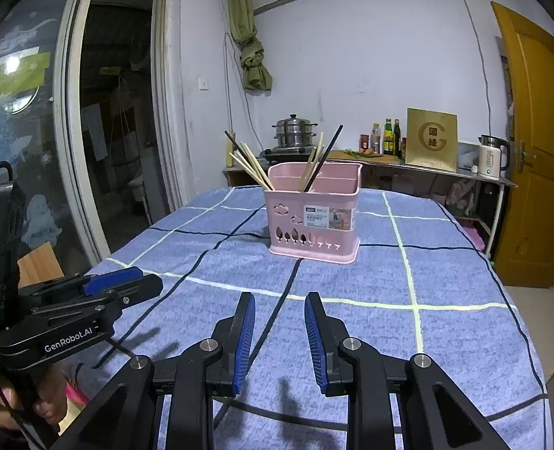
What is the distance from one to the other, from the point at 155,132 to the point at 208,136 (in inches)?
14.55

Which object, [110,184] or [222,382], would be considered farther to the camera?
[110,184]

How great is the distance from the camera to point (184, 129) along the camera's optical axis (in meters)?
1.213

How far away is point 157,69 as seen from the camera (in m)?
1.074

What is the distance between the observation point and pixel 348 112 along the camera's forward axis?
151.5 cm

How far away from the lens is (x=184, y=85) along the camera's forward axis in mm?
1122

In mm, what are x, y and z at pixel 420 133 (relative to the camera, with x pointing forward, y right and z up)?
(993, 742, 488)

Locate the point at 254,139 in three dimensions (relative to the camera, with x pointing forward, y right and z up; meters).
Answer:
(1.790, -0.179, 0.687)

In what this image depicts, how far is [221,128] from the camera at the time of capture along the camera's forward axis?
143.4 cm

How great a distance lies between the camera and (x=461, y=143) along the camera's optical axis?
1.046m

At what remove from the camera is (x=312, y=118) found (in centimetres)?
164.2

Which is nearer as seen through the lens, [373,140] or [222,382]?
[222,382]

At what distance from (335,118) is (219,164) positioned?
89.6 centimetres

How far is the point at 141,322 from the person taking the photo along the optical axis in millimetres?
255

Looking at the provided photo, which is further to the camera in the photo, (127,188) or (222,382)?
(127,188)

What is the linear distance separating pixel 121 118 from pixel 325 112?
8.719 feet

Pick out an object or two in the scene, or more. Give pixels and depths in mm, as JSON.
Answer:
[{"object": "dark doorway", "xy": [115, 137], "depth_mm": 2496}]

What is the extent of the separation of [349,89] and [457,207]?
3.666 ft
